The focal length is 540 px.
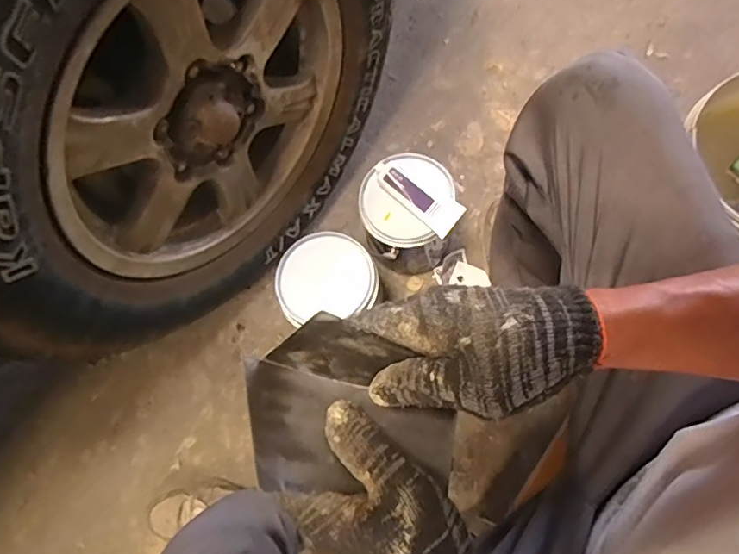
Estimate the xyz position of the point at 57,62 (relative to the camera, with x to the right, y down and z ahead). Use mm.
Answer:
(-239, -165, 432)

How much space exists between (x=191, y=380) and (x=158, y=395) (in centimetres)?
6.3

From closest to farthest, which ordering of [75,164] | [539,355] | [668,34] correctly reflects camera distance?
[539,355], [75,164], [668,34]

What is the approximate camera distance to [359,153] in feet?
3.320

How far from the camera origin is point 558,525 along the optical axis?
1.368 ft

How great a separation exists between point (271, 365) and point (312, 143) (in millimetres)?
602

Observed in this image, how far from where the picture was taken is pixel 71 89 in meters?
0.467

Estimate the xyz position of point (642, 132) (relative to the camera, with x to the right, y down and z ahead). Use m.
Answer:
(0.224, -0.118, 0.429)

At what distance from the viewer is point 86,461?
2.974ft

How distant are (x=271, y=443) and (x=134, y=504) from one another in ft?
2.379

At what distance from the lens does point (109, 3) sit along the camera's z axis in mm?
454

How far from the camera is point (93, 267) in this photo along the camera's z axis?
24.01 inches

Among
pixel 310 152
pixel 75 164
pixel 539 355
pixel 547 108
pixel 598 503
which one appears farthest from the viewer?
pixel 310 152

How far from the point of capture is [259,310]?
952 millimetres

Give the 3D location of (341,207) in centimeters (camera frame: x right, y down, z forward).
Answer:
(-4.7, -12.6, 98.0)

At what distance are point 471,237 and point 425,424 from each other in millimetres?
660

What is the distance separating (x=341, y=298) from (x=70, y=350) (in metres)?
0.338

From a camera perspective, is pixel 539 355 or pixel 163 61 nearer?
pixel 539 355

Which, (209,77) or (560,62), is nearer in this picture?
(209,77)

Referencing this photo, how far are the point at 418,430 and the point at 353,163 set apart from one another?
0.748 metres

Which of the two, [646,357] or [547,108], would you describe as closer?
[646,357]

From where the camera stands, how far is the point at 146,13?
1.648 feet

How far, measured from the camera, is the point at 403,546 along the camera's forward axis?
0.268 meters
